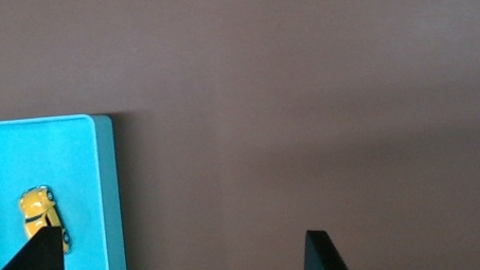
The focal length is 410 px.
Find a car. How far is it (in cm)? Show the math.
Pixel: (38, 214)
Edge pixels: (25, 229), (59, 217)
Size in the image = √((59 - 25)² + (229 - 217)²) = 36 px
Real size ≈ 5.3 cm
Depth = focal length × real size / size in the image = 410 × 5.3 / 36 = 60.4 cm
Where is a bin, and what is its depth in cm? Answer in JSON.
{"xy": [107, 200], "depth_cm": 55.5}
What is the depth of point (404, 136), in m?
0.593
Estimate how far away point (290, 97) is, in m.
0.603
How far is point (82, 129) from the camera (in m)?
0.629
